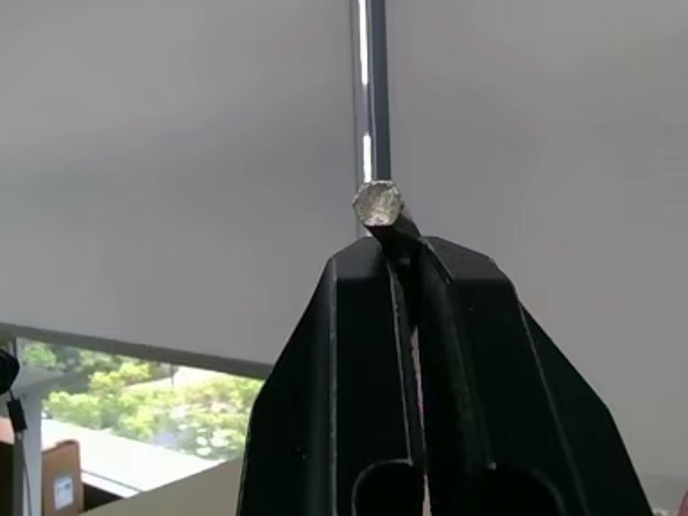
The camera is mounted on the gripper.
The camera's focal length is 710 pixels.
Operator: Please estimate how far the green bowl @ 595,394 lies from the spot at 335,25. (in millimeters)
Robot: I'd need a view that shows the green bowl, and this one doesn't.
Operator: From where this photo was taken, how far away is the loose hex key (millimeters)?
Robot: That's 94mm.
Operator: Find the depth of the spot at 386,156. (in millimeters)
Robot: The depth is 825mm.
